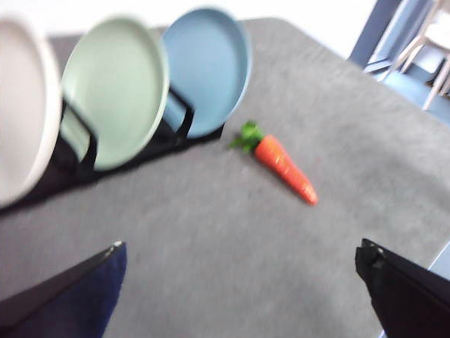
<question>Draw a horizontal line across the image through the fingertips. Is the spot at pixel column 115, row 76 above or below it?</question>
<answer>Above.</answer>
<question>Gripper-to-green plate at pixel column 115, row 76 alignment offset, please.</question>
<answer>Left by 0.180 meters and up by 0.042 meters.</answer>
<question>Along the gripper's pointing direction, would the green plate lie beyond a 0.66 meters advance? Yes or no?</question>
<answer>No.</answer>
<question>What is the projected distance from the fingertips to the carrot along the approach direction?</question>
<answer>About 0.436 meters.</answer>
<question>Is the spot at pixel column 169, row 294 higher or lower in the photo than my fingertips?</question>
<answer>Lower.</answer>
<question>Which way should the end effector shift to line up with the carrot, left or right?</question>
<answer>Right.</answer>
